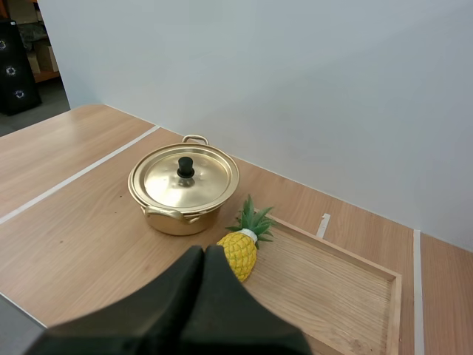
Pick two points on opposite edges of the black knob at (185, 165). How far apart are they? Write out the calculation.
Real size ≈ 3.3 cm
Opposite edges: (185, 157), (185, 177)
Size in the image = 177 - 157 = 20 px
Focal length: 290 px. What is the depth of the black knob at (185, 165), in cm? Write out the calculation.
Distance from the camera = focal length · real size / size in the image = 290 · 3.3 / 20 = 47.9 cm
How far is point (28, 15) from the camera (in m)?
2.196
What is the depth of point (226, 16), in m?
0.493
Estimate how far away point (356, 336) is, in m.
0.364
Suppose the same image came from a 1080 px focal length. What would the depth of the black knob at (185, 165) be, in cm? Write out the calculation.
Distance from the camera = focal length · real size / size in the image = 1080 · 3.3 / 20 = 178.2 cm
